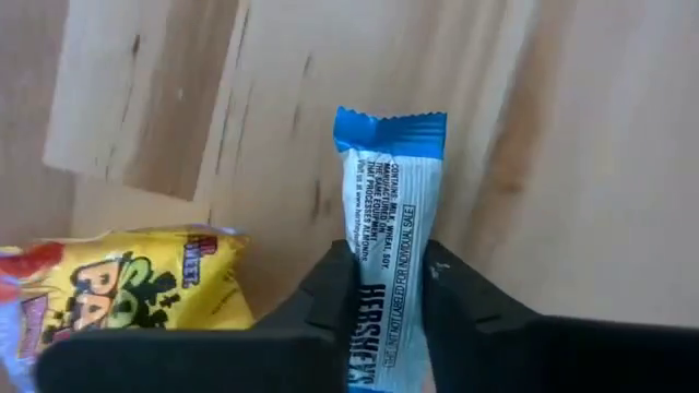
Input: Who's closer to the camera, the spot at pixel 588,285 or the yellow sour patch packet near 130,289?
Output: yellow sour patch packet near 130,289
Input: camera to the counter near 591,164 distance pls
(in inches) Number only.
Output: 4.8
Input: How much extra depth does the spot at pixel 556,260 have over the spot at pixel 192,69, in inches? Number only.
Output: 0.9
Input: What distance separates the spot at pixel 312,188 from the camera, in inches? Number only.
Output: 4.5
